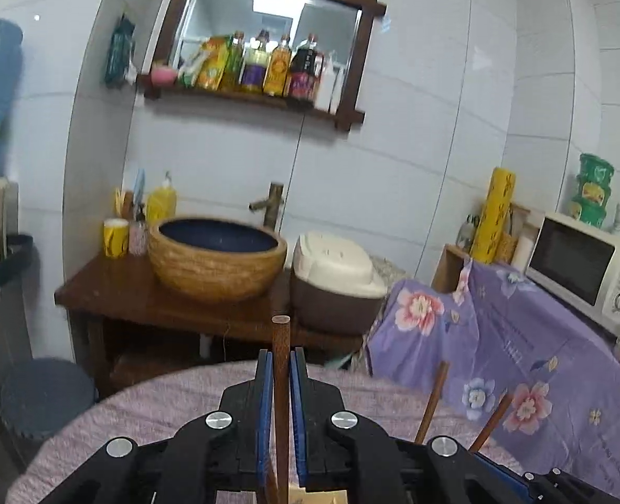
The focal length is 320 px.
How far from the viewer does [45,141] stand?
0.54 metres

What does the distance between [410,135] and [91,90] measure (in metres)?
1.05

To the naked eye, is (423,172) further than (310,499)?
Yes

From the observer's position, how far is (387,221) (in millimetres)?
1199

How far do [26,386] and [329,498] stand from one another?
0.83 m

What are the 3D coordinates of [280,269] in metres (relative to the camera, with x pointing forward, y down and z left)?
(0.834, 0.044, 0.077)

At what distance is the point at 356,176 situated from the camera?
44.26 inches

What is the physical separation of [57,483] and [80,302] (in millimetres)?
497

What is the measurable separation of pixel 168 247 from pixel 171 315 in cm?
15.7

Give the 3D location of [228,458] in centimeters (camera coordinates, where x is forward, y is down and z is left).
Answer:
(6.4, 4.9, 1.9)

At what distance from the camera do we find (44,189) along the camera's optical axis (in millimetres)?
573

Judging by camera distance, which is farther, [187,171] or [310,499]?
[187,171]

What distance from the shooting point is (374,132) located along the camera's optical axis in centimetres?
108.5

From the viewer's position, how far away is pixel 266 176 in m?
1.07

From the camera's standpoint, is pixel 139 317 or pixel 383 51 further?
pixel 383 51

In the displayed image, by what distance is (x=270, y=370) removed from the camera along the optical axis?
103 mm

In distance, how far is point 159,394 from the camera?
0.42 m

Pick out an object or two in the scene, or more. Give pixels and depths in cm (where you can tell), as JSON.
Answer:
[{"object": "dark wooden chopstick", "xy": [280, 397]}, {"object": "mauve-clothed round table", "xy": [155, 412], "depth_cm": 38.5}]
